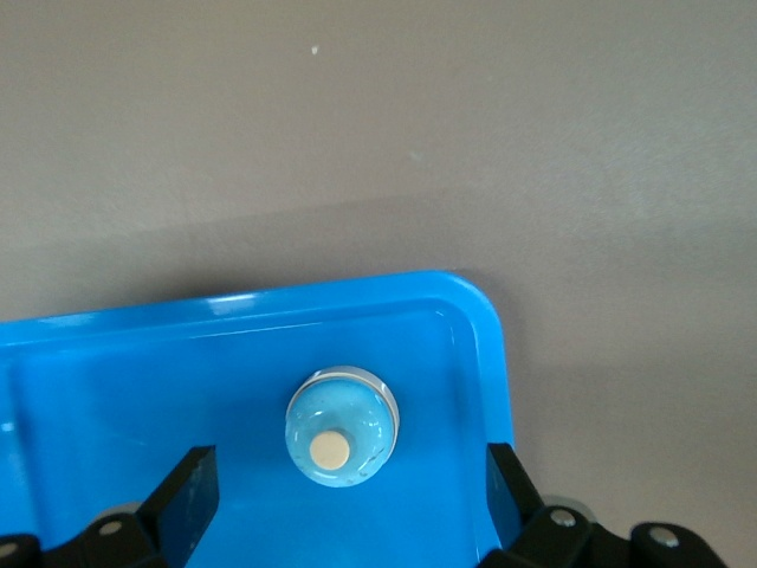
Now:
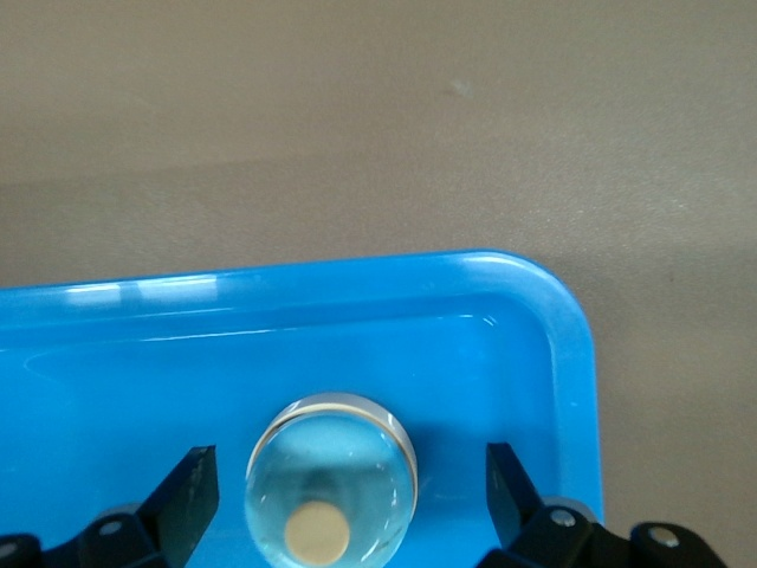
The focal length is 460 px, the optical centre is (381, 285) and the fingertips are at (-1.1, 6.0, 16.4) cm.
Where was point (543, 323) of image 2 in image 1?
[469, 317]
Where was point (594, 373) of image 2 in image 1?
[503, 348]
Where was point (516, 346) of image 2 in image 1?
[458, 331]
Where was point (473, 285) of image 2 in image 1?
[422, 294]
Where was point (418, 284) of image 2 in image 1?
[387, 295]
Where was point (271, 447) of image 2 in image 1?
[300, 400]
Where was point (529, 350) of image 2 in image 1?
[464, 334]
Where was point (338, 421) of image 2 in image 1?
[342, 383]
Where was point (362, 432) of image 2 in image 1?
[357, 389]
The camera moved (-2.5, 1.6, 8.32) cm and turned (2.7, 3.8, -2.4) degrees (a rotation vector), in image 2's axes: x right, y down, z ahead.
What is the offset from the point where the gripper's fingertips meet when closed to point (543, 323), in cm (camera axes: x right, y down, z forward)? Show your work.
In image 1: (469, 317)
Lens distortion: small
With the camera's turn undone = (469, 317) rotated by (-2.7, -3.8, 2.4) degrees = (436, 341)
Parallax in x = 436 − 543 = -107 px
Pixels from centre = 436 − 381 = 55 px
Depth = (focal length × move right − pixels from centre × move ahead) / parallax = (460 × (-2.5) − 55 × 8.32) / (-107) = (-1150 − 457.6) / (-107) = -1607.6 / (-107) = 15.0 cm
Right of the camera = (x − centre x) × depth / focal length = (543 − 381) × 15.0 / 460 = 5.3 cm
Down from the camera = (y − centre y) × depth / focal length = (323 − 285) × 15.0 / 460 = 1.2 cm
Offset = (right, down, depth) − fingertips = (5.3, 1.2, 15.0) − (-1.1, 6.0, 16.4) = (6.4, -4.8, -1.4) cm
Is that point where the fingertips would close? no
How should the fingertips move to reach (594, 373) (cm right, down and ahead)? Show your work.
In image 1: (503, 348)
Lens distortion: small
With the camera's turn undone = (503, 348) rotated by (-2.7, -3.8, 2.4) degrees = (469, 374)
Parallax in x = 469 − 594 = -125 px
Pixels from centre = 469 − 381 = 88 px
Depth = (focal length × move right − pixels from centre × move ahead) / parallax = (460 × (-2.5) − 88 × 8.32) / (-125) = (-1150 − 732.16) / (-125) = -1882.16 / (-125) = 15.1 cm
Right of the camera = (x − centre x) × depth / focal length = (594 − 381) × 15.1 / 460 = 7.0 cm
Down from the camera = (y − centre y) × depth / focal length = (373 − 285) × 15.1 / 460 = 2.9 cm
Offset = (right, down, depth) − fingertips = (7.0, 2.9, 15.1) − (-1.1, 6.0, 16.4) = (8.1, -3.1, -1.3) cm
Is that point where the fingertips would close? no
